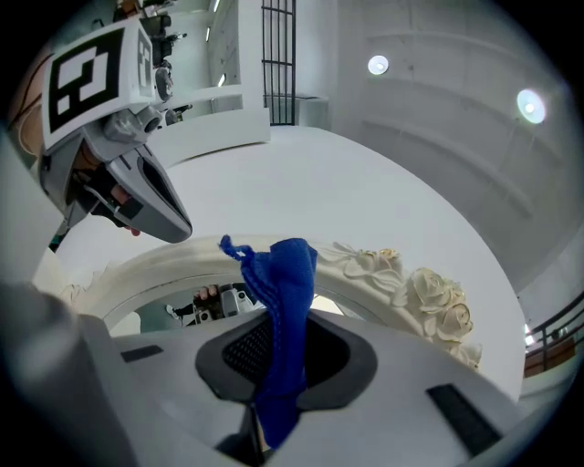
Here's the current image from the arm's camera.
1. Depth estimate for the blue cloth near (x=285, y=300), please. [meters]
Around 0.083 m.
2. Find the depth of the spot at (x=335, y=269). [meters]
Around 0.148 m.
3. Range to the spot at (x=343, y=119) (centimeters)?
Around 310.6 cm.
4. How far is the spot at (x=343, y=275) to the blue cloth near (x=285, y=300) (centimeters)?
Around 8.6 cm.
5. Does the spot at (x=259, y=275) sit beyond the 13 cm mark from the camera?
No.
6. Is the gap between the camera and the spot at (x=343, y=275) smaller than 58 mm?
No.
